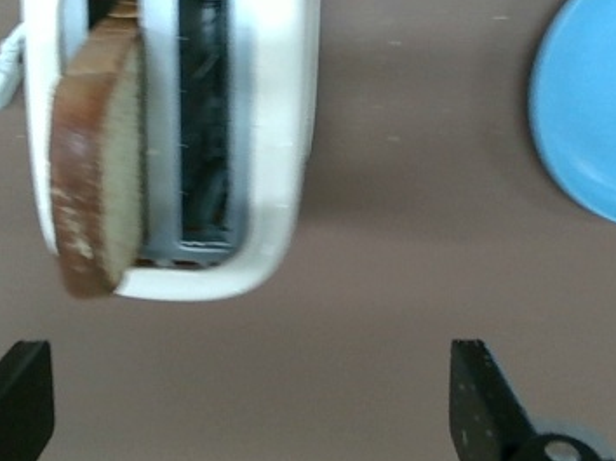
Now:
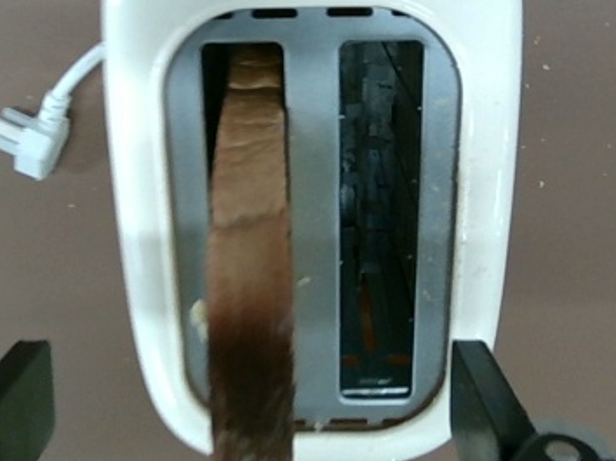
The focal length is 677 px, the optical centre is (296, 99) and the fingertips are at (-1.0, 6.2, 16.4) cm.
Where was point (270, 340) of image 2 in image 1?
[84, 132]
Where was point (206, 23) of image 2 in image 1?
out of view
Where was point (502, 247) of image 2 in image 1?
[296, 138]
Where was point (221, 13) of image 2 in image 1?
out of view
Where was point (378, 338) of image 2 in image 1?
[220, 217]
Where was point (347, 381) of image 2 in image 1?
[188, 237]
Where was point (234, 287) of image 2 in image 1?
[67, 103]
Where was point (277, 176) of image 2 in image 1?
[112, 54]
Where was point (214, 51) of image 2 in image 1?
out of view
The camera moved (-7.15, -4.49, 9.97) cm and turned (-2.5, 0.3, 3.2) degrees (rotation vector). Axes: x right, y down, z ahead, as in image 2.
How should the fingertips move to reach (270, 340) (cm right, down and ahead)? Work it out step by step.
In image 1: (84, 132)
Lens distortion: small
Corrected for the turn = (84, 132) rotated by (2.5, -0.3, -3.2) degrees = (82, 114)
Disparity in y = 114 − 340 = -226 px
Pixels from centre = 114 − 99 = 15 px
Depth = (focal length × move down − pixels from centre × move ahead) ÷ disparity = (677 × (-4.49) − 15 × 9.97) ÷ (-226) = (-3039.73 − 149.55) ÷ (-226) = -3189.28 ÷ (-226) = 14.1 cm
Right of the camera = (x − centre x) × depth ÷ focal length = (270 − 296) × 14.1 ÷ 677 = -0.5 cm
Down from the camera = (y − centre y) × depth ÷ focal length = (340 − 99) × 14.1 ÷ 677 = 5.0 cm
Offset = (right, down, depth) − fingertips = (-0.5, 5.0, 14.1) − (-1.0, 6.2, 16.4) = (0.5, -1.2, -2.3) cm
Between the fingers? maybe
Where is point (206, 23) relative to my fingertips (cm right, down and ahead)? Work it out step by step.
In image 1: out of view, so can't triangulate
Estimated depth ≈ 19.8 cm
Right of the camera = (x − centre x) × depth ÷ focal length = (206 − 296) × 19.8 ÷ 677 = -2.6 cm
Down from the camera = (y − centre y) × depth ÷ focal length = (23 − 99) × 19.8 ÷ 677 = -2.2 cm
Offset = (right, down, depth) − fingertips = (-2.6, -2.2, 19.8) − (-1.0, 6.2, 16.4) = (-1.6, -8.4, 3.4) cm
Between the fingers? no
